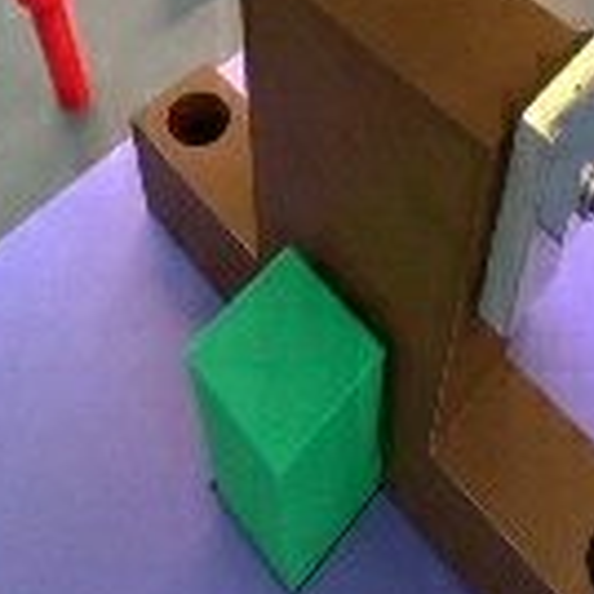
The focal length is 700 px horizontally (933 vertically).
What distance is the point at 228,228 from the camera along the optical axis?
0.205 m

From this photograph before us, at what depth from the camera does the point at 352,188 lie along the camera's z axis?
5.69 inches

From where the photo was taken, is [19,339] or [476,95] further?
[19,339]

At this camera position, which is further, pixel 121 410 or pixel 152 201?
pixel 152 201

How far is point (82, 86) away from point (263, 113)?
7.87 inches

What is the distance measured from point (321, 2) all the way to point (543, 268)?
0.057m

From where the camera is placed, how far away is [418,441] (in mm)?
169

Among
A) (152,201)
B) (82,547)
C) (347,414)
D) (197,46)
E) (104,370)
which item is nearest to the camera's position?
(347,414)

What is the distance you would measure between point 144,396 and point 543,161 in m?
0.132

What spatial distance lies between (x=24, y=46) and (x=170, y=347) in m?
0.207

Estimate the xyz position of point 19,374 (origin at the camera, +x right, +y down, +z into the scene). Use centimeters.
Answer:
(-8.1, 1.7, 20.9)

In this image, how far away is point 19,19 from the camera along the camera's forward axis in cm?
36.8

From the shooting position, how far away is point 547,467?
16.6 cm

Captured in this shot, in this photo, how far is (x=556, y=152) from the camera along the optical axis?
0.108 metres

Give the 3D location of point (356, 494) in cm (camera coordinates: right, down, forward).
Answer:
(1.5, 3.8, 17.6)

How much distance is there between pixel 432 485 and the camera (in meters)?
0.173

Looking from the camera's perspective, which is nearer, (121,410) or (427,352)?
(427,352)

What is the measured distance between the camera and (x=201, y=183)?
214mm

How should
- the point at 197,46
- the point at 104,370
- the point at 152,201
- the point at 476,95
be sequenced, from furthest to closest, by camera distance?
the point at 197,46
the point at 152,201
the point at 104,370
the point at 476,95

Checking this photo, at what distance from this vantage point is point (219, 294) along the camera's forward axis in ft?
0.717

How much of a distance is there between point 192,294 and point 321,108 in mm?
91

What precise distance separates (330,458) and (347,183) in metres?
0.044

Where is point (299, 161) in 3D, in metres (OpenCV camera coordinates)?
(0.001, -0.023, 0.158)
